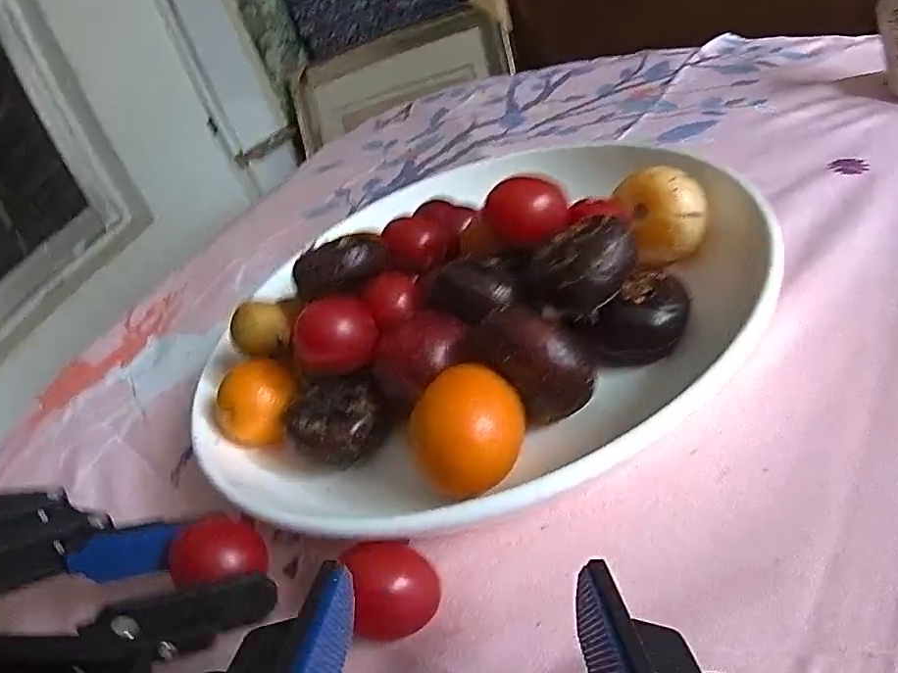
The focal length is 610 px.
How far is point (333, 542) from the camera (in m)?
0.207
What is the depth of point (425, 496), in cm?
19.5
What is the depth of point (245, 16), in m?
1.310
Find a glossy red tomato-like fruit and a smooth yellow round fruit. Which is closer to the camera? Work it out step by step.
Glossy red tomato-like fruit: at (394, 580), depth ≈ 15.3 cm
Smooth yellow round fruit: at (667, 205), depth ≈ 21.9 cm
Depths: 15.3 < 21.9
Closer to the camera: glossy red tomato-like fruit
